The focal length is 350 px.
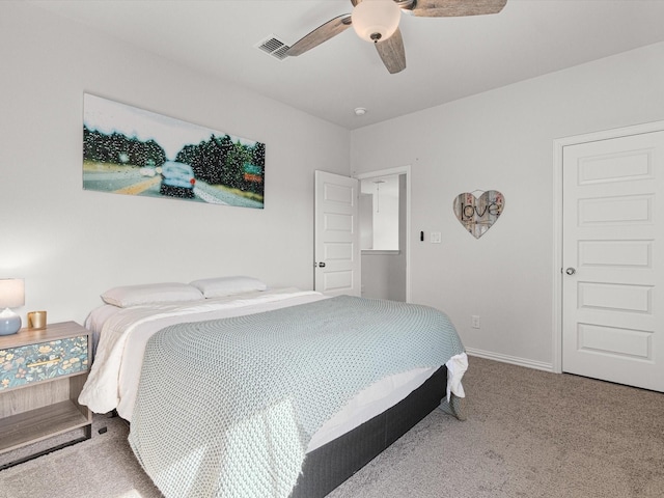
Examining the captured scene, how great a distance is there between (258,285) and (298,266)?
873mm

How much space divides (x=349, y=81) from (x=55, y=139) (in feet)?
7.88

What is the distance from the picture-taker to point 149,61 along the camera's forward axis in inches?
111

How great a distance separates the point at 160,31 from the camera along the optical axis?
2566 mm

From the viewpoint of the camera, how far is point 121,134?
2648 mm

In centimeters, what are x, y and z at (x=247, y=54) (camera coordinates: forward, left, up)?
(287, 69, 159)

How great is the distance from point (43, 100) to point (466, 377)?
378 centimetres

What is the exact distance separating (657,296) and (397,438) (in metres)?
2.41

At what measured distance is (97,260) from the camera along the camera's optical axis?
254 cm

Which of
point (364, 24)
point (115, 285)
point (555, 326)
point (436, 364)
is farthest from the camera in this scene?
point (555, 326)

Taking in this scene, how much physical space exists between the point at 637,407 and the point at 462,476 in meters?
1.71

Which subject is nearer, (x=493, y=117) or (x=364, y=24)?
(x=364, y=24)

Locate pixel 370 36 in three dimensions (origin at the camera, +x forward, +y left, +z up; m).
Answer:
(1.69, -0.19, 1.02)

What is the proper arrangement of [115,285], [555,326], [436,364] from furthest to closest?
[555,326]
[115,285]
[436,364]

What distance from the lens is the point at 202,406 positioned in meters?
1.24

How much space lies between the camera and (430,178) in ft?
13.1

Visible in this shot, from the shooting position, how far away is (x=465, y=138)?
3723 mm

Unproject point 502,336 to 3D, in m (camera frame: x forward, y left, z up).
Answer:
(3.49, -1.70, -0.87)

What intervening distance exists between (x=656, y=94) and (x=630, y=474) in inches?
108

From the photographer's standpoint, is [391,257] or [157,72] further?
[391,257]

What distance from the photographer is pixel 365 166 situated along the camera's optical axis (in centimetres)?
459

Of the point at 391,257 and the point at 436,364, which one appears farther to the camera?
the point at 391,257

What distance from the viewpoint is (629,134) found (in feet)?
9.27
